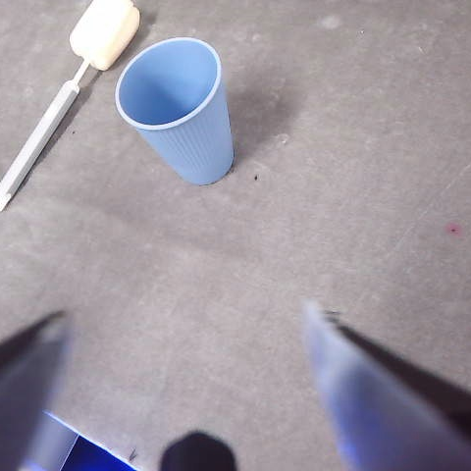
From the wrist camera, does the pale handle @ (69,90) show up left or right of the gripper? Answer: left
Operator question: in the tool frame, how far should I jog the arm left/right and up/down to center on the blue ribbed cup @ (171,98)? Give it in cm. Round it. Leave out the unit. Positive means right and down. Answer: [-2, -4]
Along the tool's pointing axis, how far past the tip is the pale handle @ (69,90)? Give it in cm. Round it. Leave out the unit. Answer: 40
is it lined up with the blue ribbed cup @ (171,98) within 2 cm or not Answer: no
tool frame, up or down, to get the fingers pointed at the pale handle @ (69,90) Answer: up
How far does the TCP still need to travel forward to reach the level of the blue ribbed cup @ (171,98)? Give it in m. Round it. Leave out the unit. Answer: 0.29
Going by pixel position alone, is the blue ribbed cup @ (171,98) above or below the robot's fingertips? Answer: above
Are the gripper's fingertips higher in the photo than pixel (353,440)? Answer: yes
